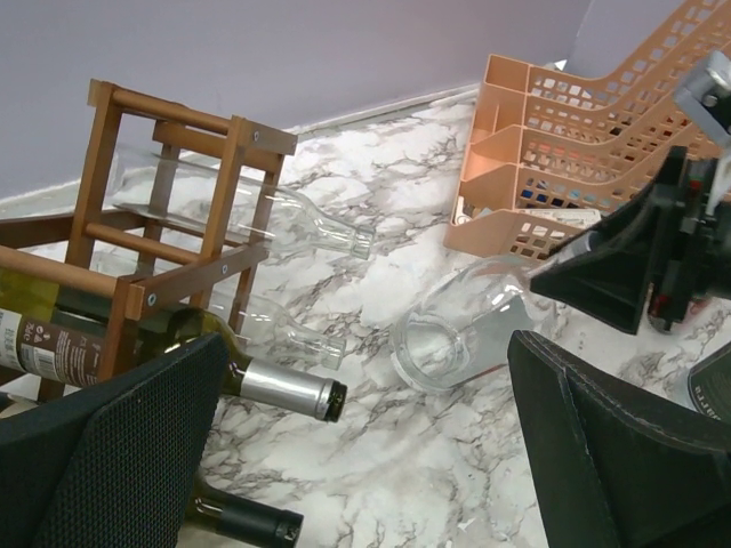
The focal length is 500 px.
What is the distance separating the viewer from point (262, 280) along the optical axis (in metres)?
0.572

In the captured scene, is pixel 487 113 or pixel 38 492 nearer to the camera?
pixel 38 492

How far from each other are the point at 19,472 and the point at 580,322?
1.961 ft

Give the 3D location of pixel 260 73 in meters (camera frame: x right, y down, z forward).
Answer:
(-0.135, -0.260, 0.650)

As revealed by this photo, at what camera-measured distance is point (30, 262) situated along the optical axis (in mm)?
294

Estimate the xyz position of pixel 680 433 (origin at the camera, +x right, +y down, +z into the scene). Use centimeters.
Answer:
(4.8, 2.4, 7.2)

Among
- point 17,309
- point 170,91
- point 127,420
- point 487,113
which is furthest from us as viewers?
point 487,113

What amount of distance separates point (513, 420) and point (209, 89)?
21.05 inches

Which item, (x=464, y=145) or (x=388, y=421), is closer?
(x=388, y=421)

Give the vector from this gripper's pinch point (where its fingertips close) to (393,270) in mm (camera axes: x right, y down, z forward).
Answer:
(34, -25, 449)

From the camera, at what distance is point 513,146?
0.655m

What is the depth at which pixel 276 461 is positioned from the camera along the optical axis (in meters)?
0.457

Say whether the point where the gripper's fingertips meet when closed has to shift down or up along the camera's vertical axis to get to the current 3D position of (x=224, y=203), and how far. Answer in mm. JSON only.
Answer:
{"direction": "up", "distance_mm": 73}

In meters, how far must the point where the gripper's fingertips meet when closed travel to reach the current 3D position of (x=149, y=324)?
0.233

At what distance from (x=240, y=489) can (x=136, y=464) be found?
383mm

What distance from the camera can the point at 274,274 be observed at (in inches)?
22.73

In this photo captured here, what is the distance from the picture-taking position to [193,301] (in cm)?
37.3

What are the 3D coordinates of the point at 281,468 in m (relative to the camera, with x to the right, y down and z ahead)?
(-0.077, 0.178, 0.454)

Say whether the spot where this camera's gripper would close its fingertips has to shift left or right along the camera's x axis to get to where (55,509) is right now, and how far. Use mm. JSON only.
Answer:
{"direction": "left", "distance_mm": 46}

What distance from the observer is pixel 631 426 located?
78mm

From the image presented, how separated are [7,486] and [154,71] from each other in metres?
0.612

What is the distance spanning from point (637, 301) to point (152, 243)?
35.4 centimetres

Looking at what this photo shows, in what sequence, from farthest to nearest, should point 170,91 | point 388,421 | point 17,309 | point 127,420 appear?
point 170,91
point 388,421
point 17,309
point 127,420

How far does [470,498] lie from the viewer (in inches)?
17.83

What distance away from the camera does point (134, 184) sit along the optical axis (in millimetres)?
432

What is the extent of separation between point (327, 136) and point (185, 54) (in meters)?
0.218
